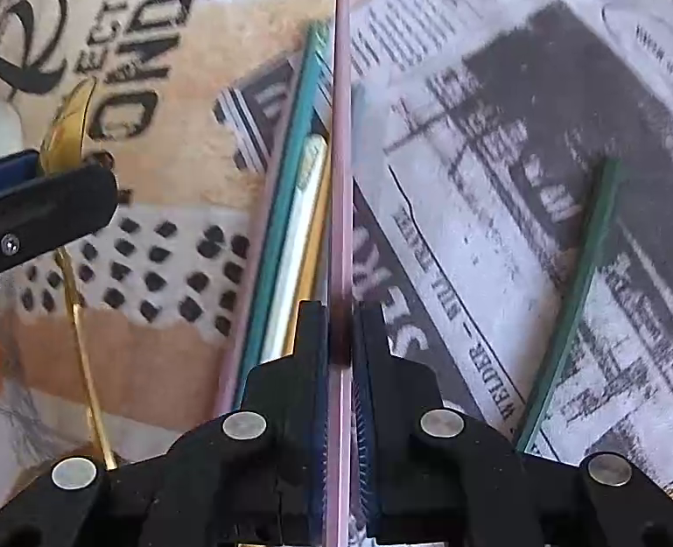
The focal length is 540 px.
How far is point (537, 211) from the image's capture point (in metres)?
0.169

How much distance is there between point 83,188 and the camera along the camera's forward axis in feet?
0.419

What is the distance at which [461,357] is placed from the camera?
164 mm

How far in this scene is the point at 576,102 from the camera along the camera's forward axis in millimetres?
174

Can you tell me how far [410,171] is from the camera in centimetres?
18.4

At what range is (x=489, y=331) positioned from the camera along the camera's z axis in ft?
0.537

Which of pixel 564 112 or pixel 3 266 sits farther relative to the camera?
pixel 564 112

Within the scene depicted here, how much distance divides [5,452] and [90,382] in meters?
0.063

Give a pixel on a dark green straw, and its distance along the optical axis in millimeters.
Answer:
(578,283), 157 millimeters

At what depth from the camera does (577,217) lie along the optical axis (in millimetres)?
165

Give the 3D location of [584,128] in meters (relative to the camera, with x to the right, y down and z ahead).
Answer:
(0.087, -0.048, 0.171)

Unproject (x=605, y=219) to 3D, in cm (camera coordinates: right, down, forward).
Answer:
(8.7, -1.5, 16.0)

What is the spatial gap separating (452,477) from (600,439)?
0.096 m

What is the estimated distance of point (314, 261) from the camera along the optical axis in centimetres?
18.4

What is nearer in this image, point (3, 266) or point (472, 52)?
point (3, 266)

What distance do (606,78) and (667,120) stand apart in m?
0.028

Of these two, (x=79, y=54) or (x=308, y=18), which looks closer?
(x=308, y=18)

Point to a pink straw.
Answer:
(343, 151)

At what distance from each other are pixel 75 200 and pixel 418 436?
0.329 feet
